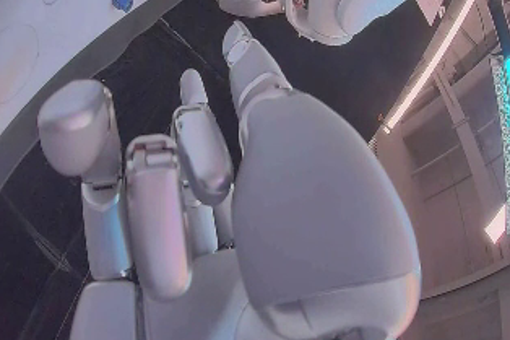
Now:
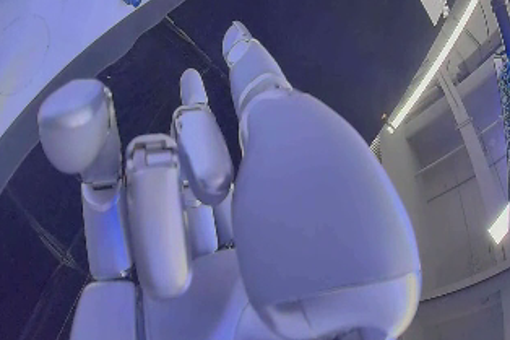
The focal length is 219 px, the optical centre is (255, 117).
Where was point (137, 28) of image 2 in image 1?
[130, 31]
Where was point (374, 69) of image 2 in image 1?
[370, 69]
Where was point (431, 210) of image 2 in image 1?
[428, 210]
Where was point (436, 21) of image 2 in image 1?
[431, 22]
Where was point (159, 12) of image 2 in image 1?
[153, 14]
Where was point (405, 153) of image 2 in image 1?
[401, 153]
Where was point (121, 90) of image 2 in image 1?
[116, 92]
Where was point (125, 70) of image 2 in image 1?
[120, 73]
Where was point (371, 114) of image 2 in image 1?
[366, 115]
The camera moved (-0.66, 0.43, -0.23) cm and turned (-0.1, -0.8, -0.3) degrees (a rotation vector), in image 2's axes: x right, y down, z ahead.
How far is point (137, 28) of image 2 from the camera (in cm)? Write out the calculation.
Match in image 1: (130, 31)
Lens distortion: too large to triangulate
Depth ≈ 32.1 cm
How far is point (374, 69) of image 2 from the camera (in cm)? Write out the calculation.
Match in image 1: (370, 69)
Lens distortion: too large to triangulate
Depth ≈ 103.5 cm
